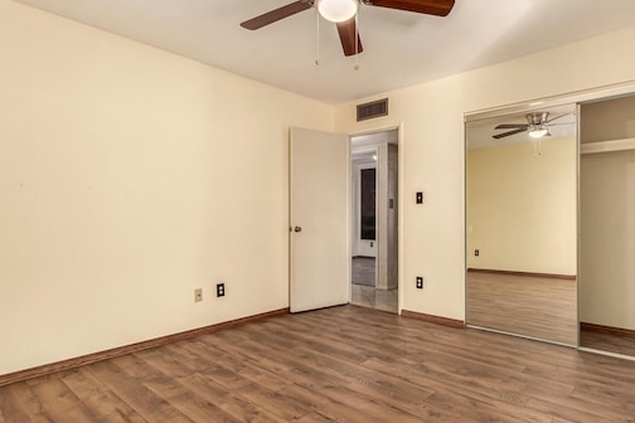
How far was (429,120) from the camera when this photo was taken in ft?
12.5

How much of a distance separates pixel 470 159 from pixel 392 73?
3.80 ft

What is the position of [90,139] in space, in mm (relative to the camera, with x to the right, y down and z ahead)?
(-1703, -549, 2925)

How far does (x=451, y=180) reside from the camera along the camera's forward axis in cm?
361

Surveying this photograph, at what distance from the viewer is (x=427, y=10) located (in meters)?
2.04

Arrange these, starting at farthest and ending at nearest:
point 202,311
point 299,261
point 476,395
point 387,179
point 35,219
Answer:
point 387,179
point 299,261
point 202,311
point 35,219
point 476,395

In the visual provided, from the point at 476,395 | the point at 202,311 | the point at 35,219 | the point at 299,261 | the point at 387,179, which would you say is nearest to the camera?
the point at 476,395

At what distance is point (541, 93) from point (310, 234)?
2.71 metres

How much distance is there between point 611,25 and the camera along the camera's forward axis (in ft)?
8.41

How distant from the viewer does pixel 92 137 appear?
294 cm

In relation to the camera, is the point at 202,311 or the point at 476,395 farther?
the point at 202,311

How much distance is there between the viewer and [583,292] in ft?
10.8

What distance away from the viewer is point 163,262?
130 inches

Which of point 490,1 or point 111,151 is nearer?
point 490,1

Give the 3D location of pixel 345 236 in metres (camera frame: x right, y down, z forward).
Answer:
(0.37, 0.31, 4.60)

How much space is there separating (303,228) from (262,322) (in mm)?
1109

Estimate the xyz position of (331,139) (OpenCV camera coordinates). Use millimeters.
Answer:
(190, -885, 4468)

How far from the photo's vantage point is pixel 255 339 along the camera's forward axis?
3.33 meters

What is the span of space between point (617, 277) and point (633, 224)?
497mm

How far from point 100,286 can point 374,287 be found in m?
3.65

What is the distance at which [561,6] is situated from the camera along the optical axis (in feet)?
7.70

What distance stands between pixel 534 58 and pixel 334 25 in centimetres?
182

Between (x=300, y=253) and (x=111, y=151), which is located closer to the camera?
(x=111, y=151)
